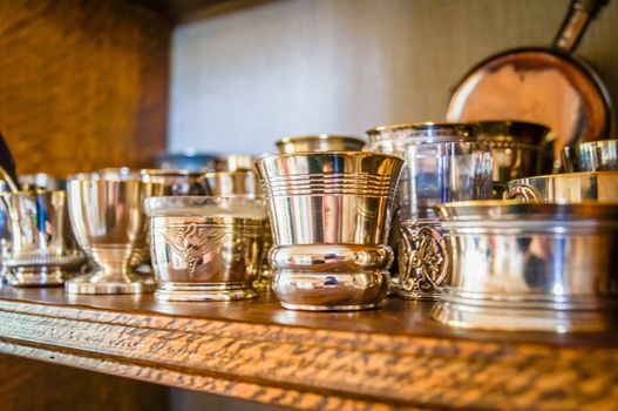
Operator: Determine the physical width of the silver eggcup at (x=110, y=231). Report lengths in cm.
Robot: 4.6 centimetres.
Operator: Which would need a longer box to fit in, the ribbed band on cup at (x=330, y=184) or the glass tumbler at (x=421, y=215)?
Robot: The glass tumbler.
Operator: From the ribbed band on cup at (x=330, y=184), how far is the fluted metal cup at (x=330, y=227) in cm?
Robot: 2.2 centimetres.
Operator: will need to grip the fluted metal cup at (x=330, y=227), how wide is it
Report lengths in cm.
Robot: 8.3 centimetres.
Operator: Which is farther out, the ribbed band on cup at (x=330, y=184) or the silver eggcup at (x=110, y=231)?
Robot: The silver eggcup.
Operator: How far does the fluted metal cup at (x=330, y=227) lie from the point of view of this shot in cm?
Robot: 51.2 centimetres.
